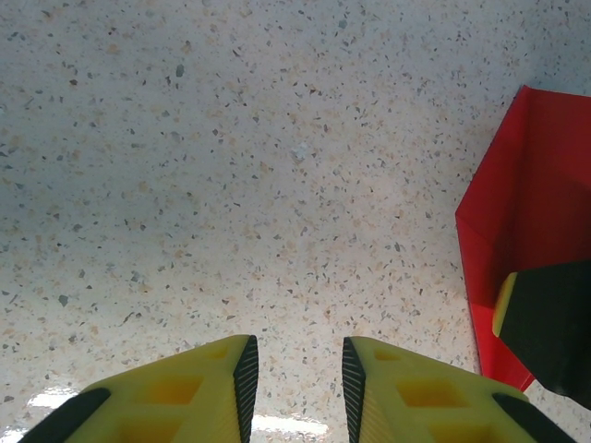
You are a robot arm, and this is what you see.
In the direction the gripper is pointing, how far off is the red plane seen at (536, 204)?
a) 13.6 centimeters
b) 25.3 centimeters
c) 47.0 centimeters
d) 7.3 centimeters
a
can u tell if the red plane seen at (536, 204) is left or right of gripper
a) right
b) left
a
